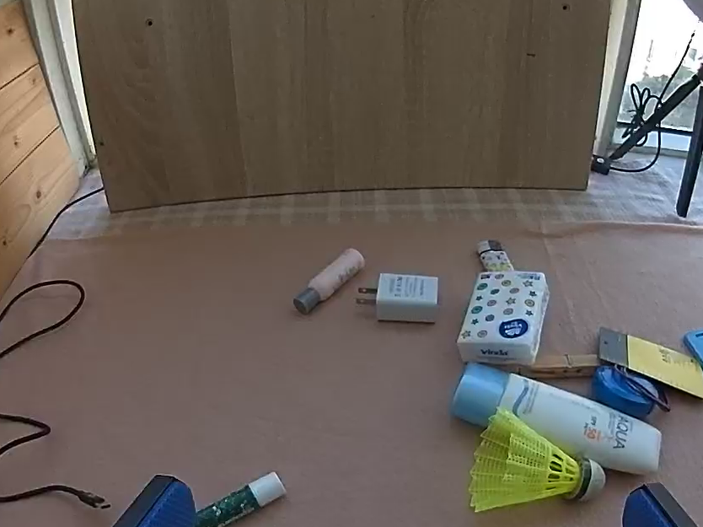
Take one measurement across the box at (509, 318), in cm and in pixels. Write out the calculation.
True span ≈ 5.7 cm
Edges: (465, 309), (541, 325)
Span in the image = √((541 − 465)² + (325 − 309)²) = 78 px
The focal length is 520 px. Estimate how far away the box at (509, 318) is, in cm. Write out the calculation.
Distance = focal length × true span ÷ span in the image = 520 × 5.7 ÷ 78 = 38.0 cm
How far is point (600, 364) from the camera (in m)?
0.365
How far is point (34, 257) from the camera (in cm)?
46.3
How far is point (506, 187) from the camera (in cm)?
55.4
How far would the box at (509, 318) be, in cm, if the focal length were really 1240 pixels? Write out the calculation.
Distance = focal length × true span ÷ span in the image = 1240 × 5.7 ÷ 78 = 90.6 cm
